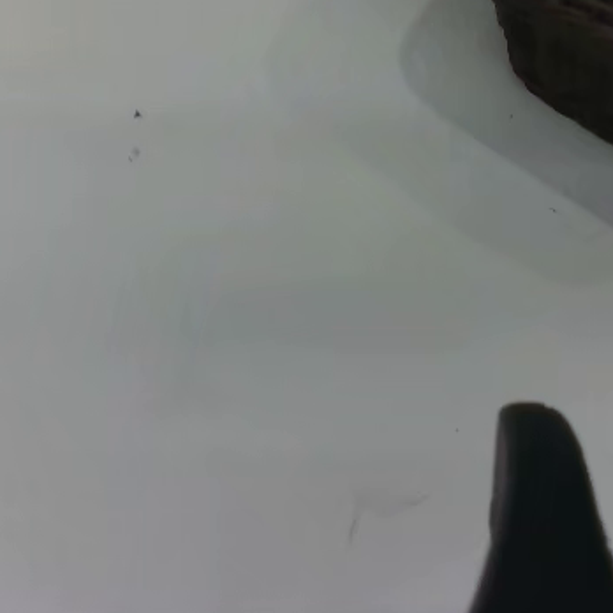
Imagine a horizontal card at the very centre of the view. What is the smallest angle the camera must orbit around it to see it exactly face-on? 24°
